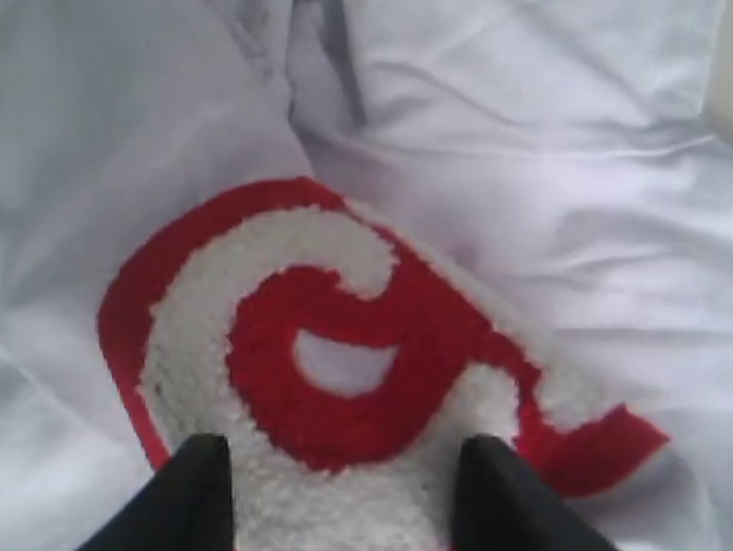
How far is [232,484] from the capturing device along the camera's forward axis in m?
0.114

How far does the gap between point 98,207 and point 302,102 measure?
0.177ft

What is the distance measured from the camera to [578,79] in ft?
0.639

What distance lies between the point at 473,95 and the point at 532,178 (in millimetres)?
26

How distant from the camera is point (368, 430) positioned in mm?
124

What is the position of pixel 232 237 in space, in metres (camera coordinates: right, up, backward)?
(-0.026, 0.007, -0.143)

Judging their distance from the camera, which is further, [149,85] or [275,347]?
[149,85]

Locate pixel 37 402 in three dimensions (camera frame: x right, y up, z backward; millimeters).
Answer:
(-68, -26, -154)

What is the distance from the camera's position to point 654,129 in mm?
195

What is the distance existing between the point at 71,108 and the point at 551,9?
122mm

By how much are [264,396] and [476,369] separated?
3.6 centimetres

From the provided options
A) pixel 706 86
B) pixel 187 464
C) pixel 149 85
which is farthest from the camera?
pixel 706 86

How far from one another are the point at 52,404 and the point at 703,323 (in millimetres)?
149

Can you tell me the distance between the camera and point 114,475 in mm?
157

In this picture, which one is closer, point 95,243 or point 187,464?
point 187,464

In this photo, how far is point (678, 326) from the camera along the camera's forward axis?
18.6cm

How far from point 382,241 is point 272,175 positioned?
0.036 m

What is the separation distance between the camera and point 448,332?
131 mm

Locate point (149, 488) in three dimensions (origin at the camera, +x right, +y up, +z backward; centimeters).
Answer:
(-2.8, -2.7, -9.6)

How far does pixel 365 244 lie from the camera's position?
5.60 inches

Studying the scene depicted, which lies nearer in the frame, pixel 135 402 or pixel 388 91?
pixel 135 402

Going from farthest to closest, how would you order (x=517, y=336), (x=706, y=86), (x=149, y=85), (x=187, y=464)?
(x=706, y=86) > (x=149, y=85) > (x=517, y=336) > (x=187, y=464)

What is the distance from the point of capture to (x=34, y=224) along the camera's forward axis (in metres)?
0.159
